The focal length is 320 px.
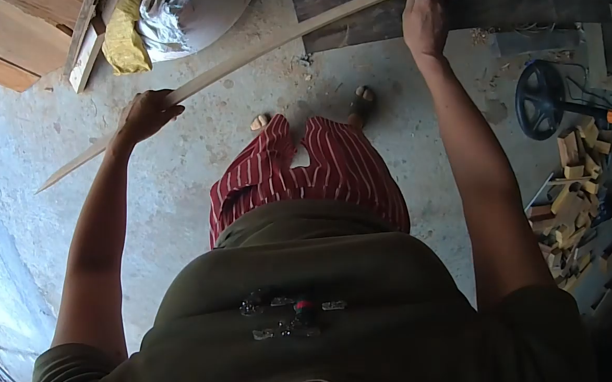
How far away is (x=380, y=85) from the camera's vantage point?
1212 millimetres

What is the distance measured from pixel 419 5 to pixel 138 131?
46.8 cm

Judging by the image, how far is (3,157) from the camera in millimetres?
1207

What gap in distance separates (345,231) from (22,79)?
1.658m

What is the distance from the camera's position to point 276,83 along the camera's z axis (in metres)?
1.203

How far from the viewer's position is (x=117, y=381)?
15.4cm

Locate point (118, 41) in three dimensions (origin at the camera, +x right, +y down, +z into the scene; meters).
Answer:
(-0.523, -0.417, 0.720)

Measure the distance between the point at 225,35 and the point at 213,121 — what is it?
0.354 metres

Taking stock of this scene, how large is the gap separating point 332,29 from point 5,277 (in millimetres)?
2520

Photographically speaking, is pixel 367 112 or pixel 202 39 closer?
pixel 202 39

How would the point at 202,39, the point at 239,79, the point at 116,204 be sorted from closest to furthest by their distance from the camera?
the point at 116,204
the point at 202,39
the point at 239,79

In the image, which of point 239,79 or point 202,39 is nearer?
point 202,39

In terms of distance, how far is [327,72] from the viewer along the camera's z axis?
1198mm

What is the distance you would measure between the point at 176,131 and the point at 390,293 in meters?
1.237

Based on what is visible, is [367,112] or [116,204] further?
[367,112]

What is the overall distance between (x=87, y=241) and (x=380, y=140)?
115.1 cm

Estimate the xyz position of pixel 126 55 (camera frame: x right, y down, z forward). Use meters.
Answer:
(-0.523, -0.396, 0.778)

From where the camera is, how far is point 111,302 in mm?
290

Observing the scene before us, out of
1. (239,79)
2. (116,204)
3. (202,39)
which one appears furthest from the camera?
(239,79)

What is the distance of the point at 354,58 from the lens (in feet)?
3.848

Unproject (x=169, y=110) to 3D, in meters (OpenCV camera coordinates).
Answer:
(-0.227, -0.133, 0.488)

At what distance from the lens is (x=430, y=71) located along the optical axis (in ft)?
1.303

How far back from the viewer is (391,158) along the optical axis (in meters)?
1.319
